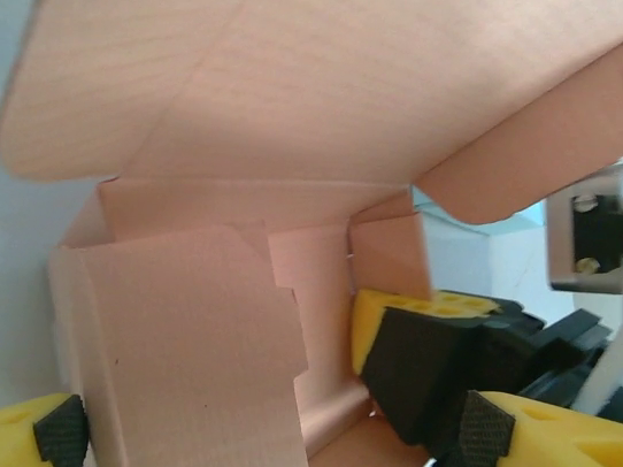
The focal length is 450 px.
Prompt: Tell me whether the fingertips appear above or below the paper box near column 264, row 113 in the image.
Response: Below

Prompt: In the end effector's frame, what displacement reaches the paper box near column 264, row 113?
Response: 0.002m to the left; 0.056m up; 0.030m forward

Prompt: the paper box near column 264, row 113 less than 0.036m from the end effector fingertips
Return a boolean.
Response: False

